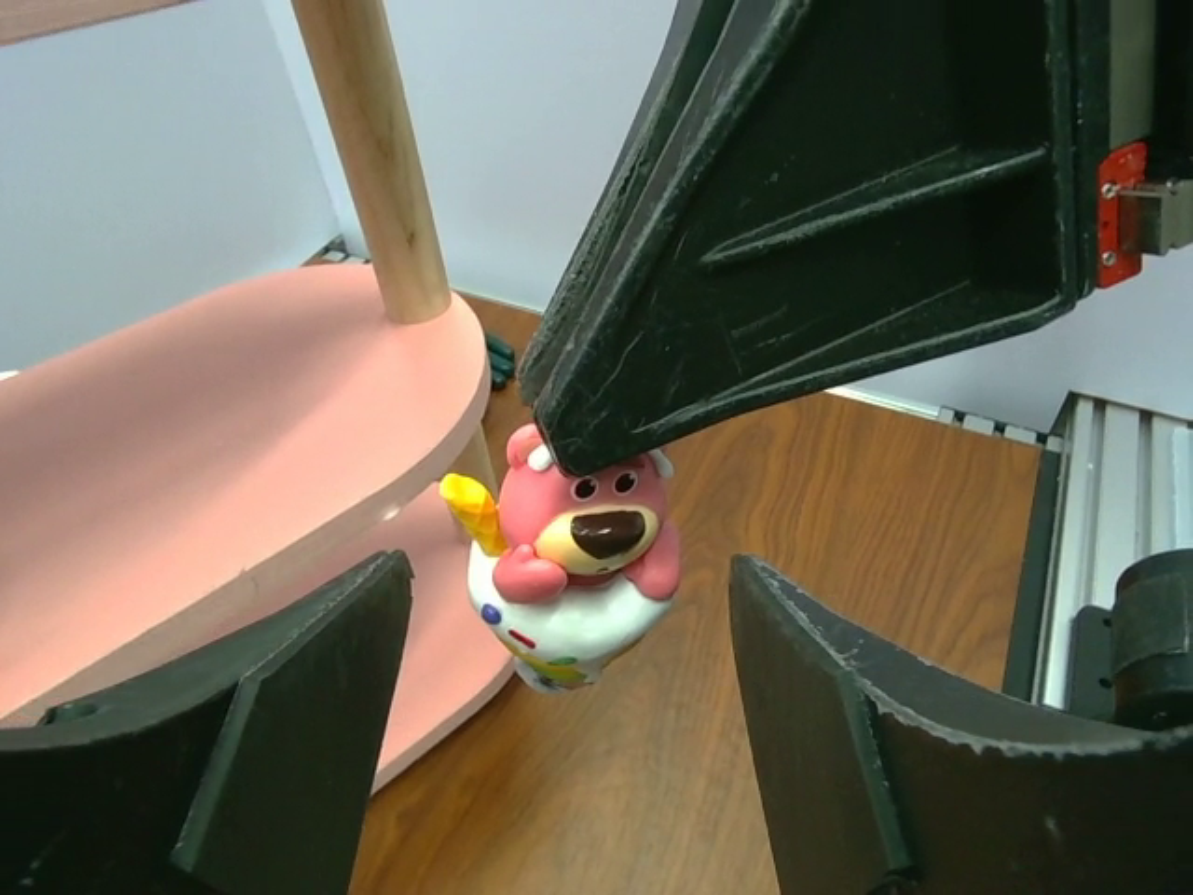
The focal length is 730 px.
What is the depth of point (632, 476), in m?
0.123
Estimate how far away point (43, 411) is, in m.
0.296
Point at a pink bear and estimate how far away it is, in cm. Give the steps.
Position in the image: (586, 530)
Opposite edges: (500, 513), (666, 513)
Size in the image = 666 − 500 = 166 px
Real size ≈ 2.9 cm
Distance = focal length × real size ÷ size in the image = 730 × 2.9 ÷ 166 = 12.8 cm
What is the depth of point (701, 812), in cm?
35.5
